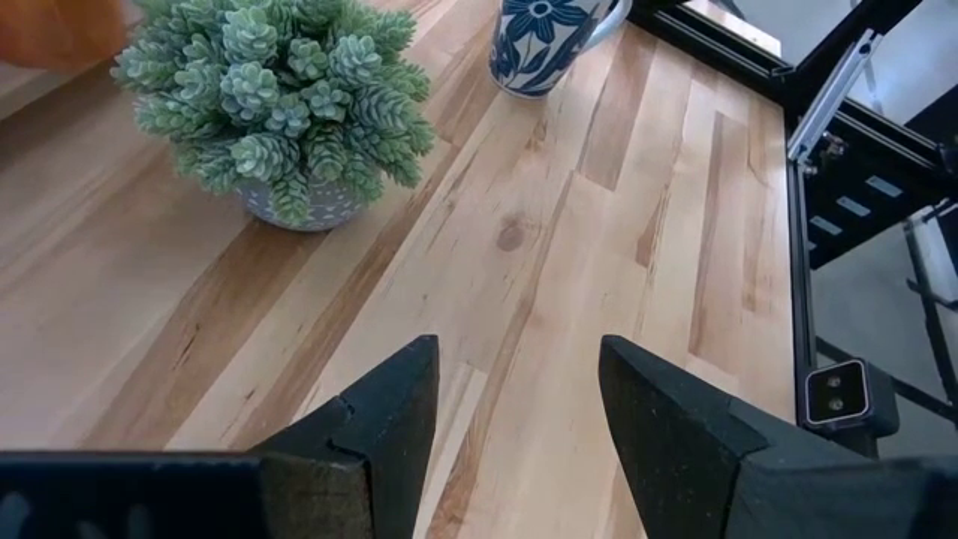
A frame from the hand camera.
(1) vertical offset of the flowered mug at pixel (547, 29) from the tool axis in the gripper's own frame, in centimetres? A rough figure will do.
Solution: 11 cm up
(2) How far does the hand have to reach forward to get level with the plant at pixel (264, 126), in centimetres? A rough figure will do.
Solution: about 13 cm
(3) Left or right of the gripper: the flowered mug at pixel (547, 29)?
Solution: right
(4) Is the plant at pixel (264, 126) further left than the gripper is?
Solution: yep
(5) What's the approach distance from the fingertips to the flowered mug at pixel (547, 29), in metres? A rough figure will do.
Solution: about 0.34 m
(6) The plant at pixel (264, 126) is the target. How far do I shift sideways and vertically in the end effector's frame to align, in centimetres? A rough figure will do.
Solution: 11 cm left; 4 cm up
